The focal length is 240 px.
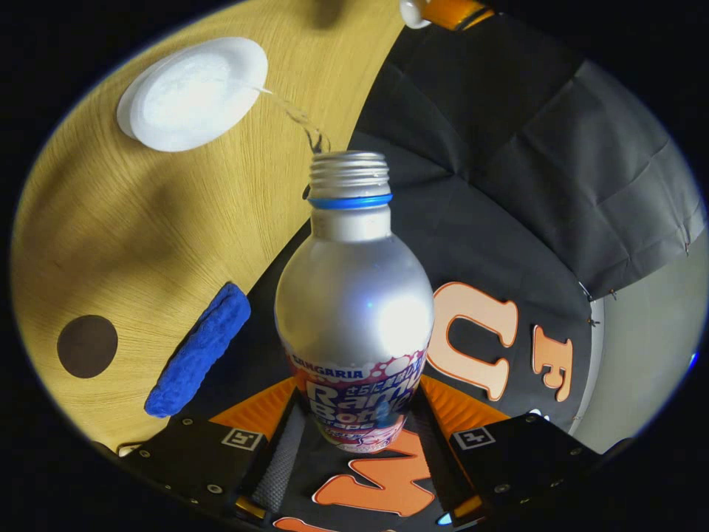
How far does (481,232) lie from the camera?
57.0cm

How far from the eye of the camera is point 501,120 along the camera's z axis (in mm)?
480

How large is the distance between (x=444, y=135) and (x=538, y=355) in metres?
0.734

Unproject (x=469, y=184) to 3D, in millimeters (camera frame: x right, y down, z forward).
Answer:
(334, -273, 596)

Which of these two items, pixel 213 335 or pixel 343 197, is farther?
pixel 213 335

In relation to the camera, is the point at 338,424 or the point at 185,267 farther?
the point at 185,267

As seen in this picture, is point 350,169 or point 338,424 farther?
point 338,424

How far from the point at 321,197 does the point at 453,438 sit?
0.366 ft

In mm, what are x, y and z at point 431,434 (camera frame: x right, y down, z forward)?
(34, 83, 74)

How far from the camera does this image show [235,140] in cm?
21.5

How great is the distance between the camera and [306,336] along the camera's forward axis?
0.245 ft

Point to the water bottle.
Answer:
[354,295]

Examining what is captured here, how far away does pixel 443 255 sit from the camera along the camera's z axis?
0.527m

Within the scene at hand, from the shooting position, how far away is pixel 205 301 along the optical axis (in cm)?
32.3

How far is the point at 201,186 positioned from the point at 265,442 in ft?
0.890

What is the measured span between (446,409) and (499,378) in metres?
0.471

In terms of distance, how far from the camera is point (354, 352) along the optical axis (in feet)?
0.234

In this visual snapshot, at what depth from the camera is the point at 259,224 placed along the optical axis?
38.0 centimetres
